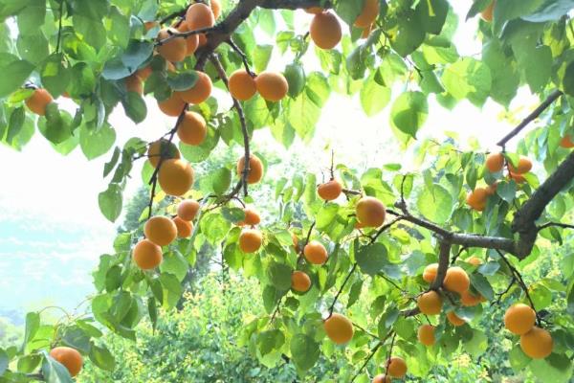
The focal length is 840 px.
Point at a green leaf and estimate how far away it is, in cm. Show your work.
Location: (468, 80)
Endpoints: (445, 70), (490, 89)
Span in the image = √((490 - 445)² + (89 - 70)²) = 49 px
Actual span ≈ 6.5 cm
Distance = focal length · actual span / span in the image = 840 · 6.5 / 49 = 111.4 cm
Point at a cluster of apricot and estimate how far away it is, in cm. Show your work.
Location: (436, 301)
Endpoints: (419, 341), (473, 257)
Span in the image = √((473 - 419)² + (341 - 257)²) = 100 px
Actual span ≈ 16.2 cm
Distance = focal length · actual span / span in the image = 840 · 16.2 / 100 = 136.1 cm
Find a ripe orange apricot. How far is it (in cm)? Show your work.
Location: (325, 30)
Endpoints: (322, 12), (328, 48)
Span in the image = √((328 - 322)² + (48 - 12)²) = 36 px
Actual span ≈ 4.7 cm
Distance = focal length · actual span / span in the image = 840 · 4.7 / 36 = 109.7 cm
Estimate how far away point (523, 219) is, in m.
1.305
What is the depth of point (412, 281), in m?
1.477
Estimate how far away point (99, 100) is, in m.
0.971
